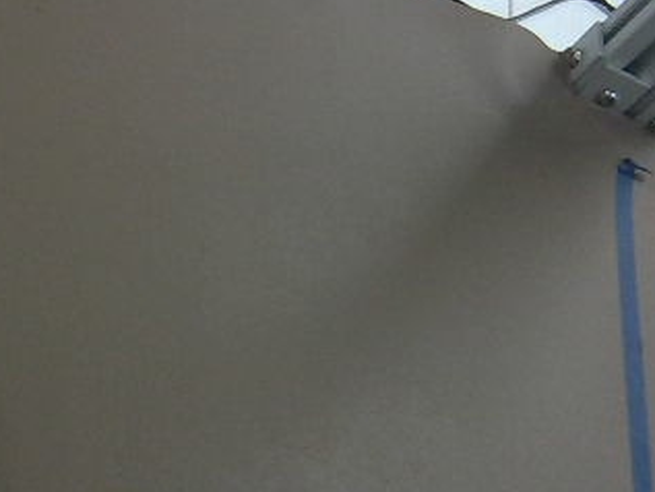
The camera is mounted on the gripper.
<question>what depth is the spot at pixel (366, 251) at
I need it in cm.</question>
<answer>About 37.6 cm.</answer>
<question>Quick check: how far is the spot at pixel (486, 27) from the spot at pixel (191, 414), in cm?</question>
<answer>About 27.4 cm.</answer>
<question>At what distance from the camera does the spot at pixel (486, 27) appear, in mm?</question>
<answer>About 488 mm.</answer>
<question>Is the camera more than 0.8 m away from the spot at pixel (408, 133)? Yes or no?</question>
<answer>No.</answer>
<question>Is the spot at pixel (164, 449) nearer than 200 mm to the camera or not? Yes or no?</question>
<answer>No.</answer>
